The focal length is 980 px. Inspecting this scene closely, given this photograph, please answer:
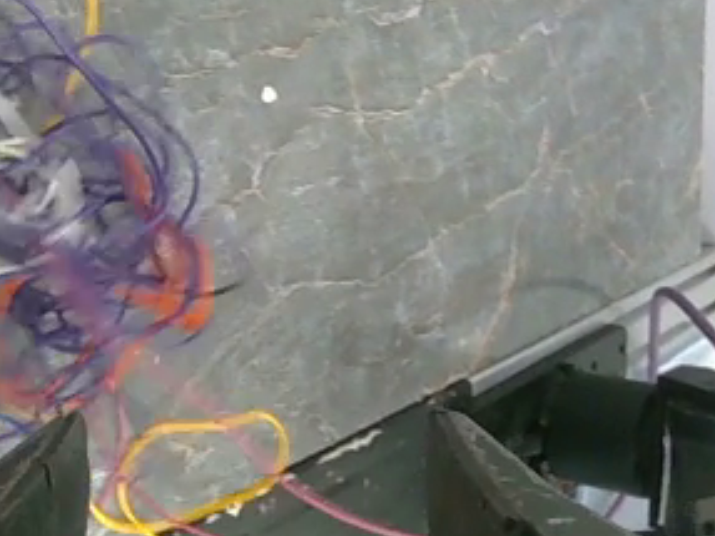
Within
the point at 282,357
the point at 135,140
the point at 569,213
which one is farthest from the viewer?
the point at 569,213

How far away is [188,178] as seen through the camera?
0.342m

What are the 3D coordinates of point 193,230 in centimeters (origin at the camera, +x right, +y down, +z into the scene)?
(-5.9, -1.3, 34.5)

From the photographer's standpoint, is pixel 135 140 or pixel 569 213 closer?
pixel 135 140

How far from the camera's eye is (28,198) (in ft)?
0.953

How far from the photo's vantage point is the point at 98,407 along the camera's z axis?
318mm

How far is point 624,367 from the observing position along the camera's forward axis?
25.23 inches

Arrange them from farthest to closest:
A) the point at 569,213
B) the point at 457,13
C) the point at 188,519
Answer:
the point at 569,213, the point at 457,13, the point at 188,519

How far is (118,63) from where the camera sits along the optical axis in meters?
0.314

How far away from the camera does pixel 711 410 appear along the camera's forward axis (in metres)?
0.482

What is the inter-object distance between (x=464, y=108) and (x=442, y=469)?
0.363m

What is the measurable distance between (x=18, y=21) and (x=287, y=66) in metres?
0.120

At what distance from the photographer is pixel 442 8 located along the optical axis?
1.510 feet

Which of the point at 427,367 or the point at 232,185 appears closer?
the point at 232,185

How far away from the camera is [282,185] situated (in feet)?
1.253

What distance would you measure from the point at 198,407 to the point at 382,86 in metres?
0.164

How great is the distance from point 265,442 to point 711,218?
518mm

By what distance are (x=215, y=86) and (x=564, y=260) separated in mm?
292

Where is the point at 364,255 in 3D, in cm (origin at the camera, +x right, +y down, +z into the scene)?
(0.2, -0.5, 42.8)

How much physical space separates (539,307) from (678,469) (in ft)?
0.400

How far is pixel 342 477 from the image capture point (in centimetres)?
42.5

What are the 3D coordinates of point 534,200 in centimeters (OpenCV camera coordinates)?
(9.5, -3.6, 54.5)

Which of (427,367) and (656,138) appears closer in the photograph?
(427,367)
